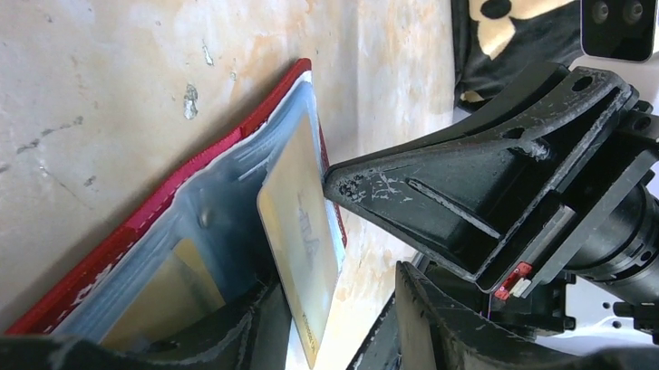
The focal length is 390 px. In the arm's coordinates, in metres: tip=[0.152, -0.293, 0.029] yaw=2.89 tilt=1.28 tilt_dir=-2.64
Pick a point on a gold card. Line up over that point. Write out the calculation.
Gold card: pixel (300, 240)
Spot straight below the gripper: (315, 264)
Offset right in the image ~ -0.016 m
Offset up in the image ~ 0.013 m
Image right, in the arm's axes = (cos(yaw), sin(yaw)) = (cos(2.89), sin(2.89)) = (-0.969, 0.249)
Image up, in the arm's axes = (-sin(yaw), cos(yaw)) = (-0.249, -0.969)
Move = offset right * image right + offset up * image up = -0.016 * (-0.969, 0.249) + 0.013 * (-0.249, -0.969) = (0.012, -0.017) m
Goal = tip + move = (0.152, -0.293) + (0.012, -0.017) = (0.164, -0.310) m
Distance to move = sqrt(0.012**2 + (-0.017)**2) = 0.021 m
Lined up before the move (within 0.02 m)? 0.021 >= 0.02, so no
